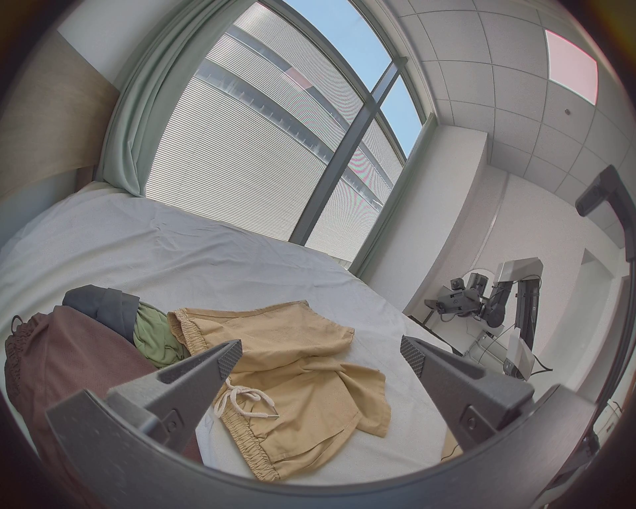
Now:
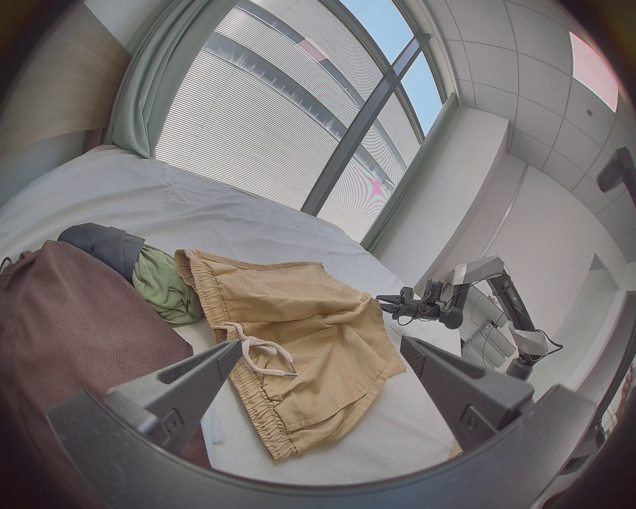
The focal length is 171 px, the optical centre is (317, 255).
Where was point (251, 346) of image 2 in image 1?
[238, 394]
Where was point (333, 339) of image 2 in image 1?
[314, 381]
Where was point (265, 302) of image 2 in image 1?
[248, 356]
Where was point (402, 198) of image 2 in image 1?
[388, 221]
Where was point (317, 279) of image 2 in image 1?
[300, 320]
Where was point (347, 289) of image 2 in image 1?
[331, 326]
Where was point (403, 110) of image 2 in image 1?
[384, 135]
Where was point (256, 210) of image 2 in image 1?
[243, 248]
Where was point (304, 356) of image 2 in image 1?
[286, 399]
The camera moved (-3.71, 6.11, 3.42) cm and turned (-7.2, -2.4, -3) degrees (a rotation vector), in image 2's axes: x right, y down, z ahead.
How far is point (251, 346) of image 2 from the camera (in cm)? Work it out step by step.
Match in image 1: (238, 394)
Lens distortion: too large to triangulate
Estimated depth ≈ 20.2 cm
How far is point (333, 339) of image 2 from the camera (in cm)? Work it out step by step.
Match in image 1: (314, 381)
Lens distortion: too large to triangulate
Estimated depth ≈ 32.0 cm
